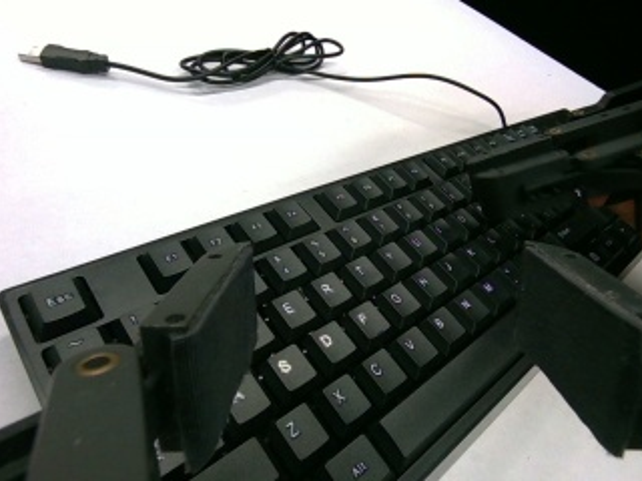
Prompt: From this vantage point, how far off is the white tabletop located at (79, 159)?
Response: Approx. 22.4cm.

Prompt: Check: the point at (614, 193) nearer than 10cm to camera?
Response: Nope.

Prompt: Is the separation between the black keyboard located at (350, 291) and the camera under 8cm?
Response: Nope.

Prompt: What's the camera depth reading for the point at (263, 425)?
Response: Approx. 14.2cm.

